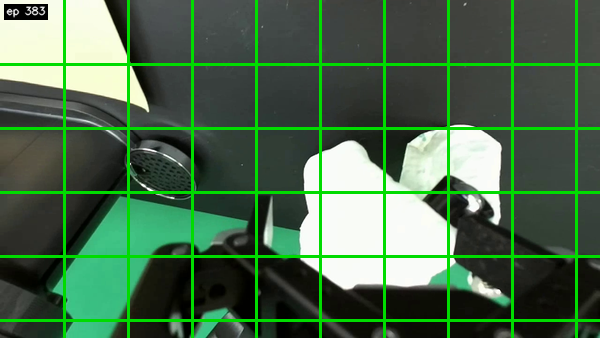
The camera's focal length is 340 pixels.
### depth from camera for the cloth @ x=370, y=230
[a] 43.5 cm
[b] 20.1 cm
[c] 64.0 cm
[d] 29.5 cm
b

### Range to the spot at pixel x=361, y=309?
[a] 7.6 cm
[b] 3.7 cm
a

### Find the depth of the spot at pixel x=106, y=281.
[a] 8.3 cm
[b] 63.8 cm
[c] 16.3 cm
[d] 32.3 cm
b

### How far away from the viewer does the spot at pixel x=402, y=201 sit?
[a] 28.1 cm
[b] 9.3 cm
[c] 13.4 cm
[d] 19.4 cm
d

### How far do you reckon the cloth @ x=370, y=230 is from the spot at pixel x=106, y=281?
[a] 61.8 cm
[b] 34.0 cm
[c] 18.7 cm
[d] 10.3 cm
a

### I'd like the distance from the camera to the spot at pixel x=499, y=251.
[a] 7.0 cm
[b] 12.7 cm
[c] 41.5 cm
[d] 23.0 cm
b

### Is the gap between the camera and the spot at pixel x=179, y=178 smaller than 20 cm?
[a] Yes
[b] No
b

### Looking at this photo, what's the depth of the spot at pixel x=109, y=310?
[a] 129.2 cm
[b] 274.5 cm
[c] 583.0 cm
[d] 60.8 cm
d

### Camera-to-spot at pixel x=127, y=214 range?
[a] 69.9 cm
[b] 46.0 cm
a

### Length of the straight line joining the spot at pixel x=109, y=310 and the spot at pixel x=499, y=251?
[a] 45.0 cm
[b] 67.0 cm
b

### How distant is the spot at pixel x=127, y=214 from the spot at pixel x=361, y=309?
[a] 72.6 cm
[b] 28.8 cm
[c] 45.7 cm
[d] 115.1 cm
a

